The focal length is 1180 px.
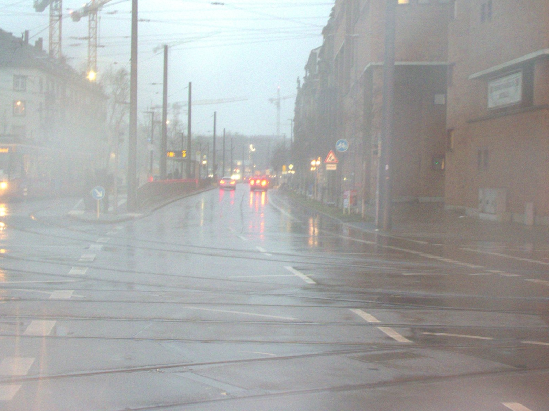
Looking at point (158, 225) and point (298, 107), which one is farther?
point (298, 107)

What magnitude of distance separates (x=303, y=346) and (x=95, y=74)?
26.9 m

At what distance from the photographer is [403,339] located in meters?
11.5

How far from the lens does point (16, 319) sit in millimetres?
12749

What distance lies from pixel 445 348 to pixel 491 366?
3.04ft

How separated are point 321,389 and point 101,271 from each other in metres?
28.6

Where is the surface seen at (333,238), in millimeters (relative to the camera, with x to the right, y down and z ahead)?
(3440, 1926, 68898)

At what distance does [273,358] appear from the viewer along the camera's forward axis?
33.7 feet

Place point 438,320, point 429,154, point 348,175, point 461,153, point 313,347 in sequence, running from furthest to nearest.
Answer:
point 429,154, point 348,175, point 461,153, point 438,320, point 313,347

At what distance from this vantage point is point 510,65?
5036cm

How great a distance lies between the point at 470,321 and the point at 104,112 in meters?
25.2

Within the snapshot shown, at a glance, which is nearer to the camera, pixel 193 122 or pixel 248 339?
pixel 248 339

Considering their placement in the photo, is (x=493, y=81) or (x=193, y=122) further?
(x=493, y=81)

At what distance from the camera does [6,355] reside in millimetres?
10156

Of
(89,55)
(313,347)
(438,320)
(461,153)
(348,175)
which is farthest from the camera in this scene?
(348,175)

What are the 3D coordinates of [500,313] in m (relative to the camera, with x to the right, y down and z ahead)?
(2.67, 1.26, 13.90)

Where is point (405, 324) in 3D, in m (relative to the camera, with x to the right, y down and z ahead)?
(1.40, 1.26, 12.57)

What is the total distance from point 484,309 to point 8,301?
5757 mm

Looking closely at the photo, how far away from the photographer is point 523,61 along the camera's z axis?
47797mm

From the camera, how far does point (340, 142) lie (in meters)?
68.8

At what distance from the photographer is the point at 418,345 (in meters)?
11.2

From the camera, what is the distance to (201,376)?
9367 mm

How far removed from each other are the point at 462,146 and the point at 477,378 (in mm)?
52027
